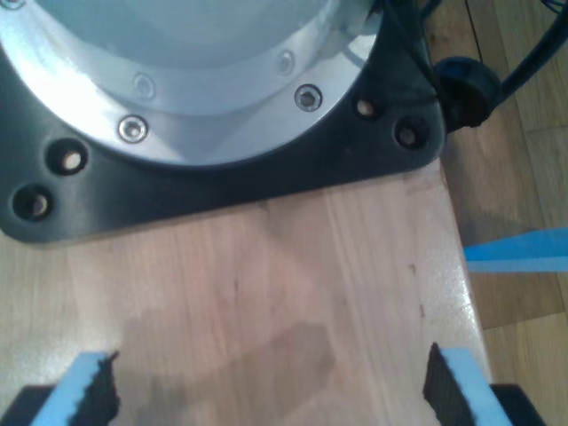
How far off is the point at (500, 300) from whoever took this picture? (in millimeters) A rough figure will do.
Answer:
1001
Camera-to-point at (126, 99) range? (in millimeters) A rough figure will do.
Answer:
125
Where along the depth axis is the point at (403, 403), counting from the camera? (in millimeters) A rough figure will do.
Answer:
185
